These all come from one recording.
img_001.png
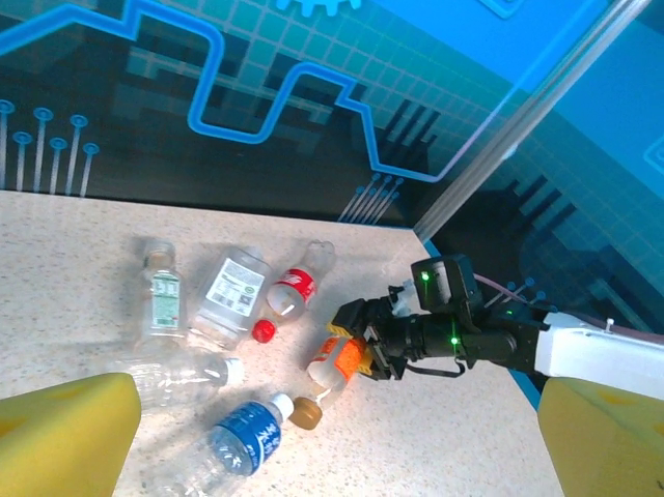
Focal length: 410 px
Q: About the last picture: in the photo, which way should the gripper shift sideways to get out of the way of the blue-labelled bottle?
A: right
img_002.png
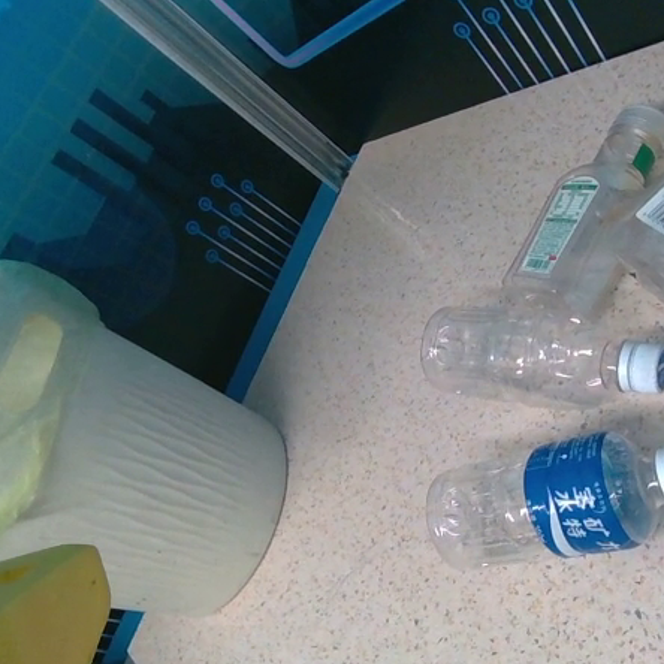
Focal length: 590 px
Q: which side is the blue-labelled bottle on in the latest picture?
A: right
